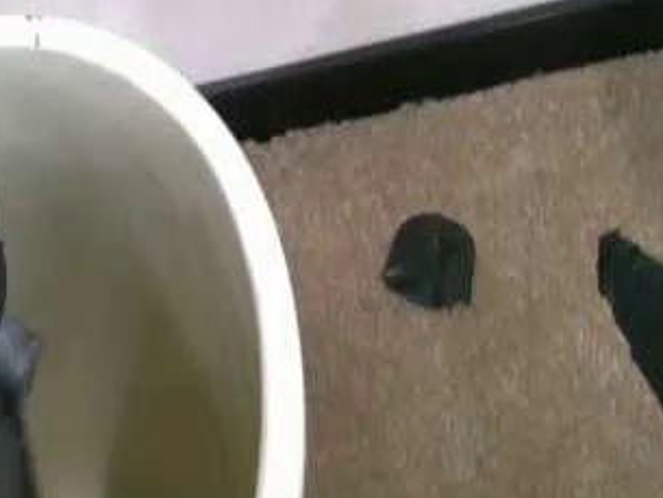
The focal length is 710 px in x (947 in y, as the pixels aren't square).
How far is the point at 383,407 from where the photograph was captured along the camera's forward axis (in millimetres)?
480

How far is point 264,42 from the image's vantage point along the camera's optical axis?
53.1cm

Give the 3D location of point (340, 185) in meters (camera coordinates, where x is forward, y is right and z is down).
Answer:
(0.558, 0.004, -0.037)

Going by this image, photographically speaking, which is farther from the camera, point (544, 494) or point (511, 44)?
point (511, 44)

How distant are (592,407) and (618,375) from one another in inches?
0.99

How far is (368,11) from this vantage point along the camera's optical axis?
53.3 cm

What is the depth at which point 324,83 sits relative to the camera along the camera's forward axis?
559mm

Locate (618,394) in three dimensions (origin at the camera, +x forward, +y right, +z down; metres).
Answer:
(0.475, 0.177, 0.069)

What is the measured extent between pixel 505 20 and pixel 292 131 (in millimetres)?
174

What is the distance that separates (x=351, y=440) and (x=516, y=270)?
0.492 ft

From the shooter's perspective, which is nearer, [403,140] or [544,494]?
[544,494]

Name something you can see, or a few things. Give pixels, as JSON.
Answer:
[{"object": "trash bin", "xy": [233, 375]}]

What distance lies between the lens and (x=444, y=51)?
0.563 metres

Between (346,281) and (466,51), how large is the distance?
0.548 ft

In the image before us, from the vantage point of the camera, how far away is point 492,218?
21.19 inches

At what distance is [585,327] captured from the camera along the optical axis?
49.7cm

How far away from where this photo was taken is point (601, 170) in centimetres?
55.1
